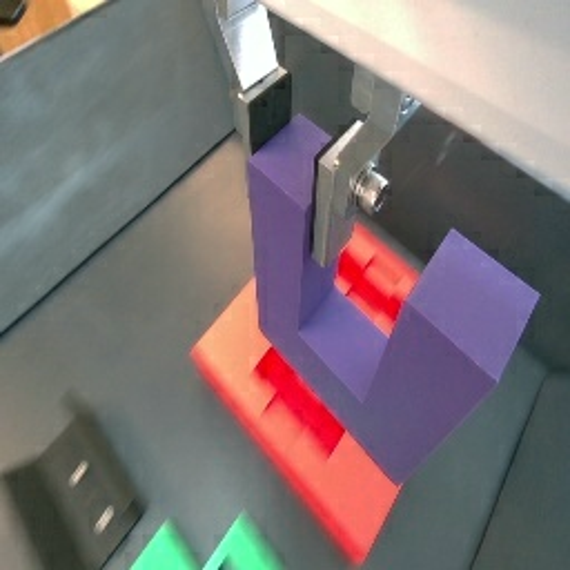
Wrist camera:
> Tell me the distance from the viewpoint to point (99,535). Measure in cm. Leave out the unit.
35.1
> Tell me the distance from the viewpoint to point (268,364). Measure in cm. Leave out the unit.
38.3
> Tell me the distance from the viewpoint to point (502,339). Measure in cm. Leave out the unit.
10.4
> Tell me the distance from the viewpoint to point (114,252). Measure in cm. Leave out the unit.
50.3
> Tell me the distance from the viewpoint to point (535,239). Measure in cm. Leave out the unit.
38.3
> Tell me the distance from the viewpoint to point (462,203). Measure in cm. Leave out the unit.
42.8
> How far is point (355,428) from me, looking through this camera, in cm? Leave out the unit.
18.1
